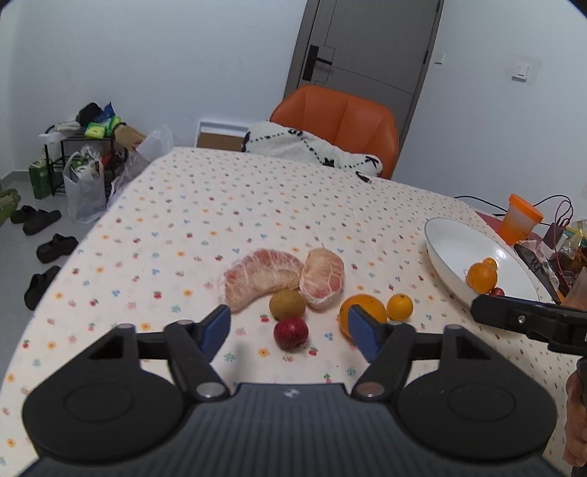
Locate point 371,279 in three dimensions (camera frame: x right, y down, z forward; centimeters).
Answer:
(8.6, 3.7, 28.0)

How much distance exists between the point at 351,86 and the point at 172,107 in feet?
3.750

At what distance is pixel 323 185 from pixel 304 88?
0.677m

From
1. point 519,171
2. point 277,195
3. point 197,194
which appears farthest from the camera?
point 519,171

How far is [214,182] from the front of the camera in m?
0.387

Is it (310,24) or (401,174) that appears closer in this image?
(310,24)

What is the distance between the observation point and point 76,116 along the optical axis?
4.060 ft

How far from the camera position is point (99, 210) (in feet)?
4.425

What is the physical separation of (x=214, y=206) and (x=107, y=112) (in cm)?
164.8

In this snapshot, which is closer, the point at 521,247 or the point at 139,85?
the point at 521,247

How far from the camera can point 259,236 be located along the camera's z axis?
0.300 meters

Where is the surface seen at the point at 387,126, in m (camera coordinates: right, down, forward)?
(0.344, -0.421, 0.868)

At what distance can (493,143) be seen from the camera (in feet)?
3.115

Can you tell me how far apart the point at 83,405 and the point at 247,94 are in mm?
1745

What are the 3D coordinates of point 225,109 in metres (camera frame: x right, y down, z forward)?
(-0.407, -0.841, 1.523)

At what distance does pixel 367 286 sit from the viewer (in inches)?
10.64

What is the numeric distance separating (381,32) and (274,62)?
72.6cm

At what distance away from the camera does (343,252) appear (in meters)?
0.309

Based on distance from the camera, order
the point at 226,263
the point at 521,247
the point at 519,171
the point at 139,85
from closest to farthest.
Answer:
the point at 226,263 < the point at 521,247 < the point at 519,171 < the point at 139,85

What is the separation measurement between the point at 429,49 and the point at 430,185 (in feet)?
3.227

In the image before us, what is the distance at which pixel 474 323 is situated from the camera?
0.251 meters

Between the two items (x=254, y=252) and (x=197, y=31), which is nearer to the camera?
(x=254, y=252)

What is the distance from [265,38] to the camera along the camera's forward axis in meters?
1.278
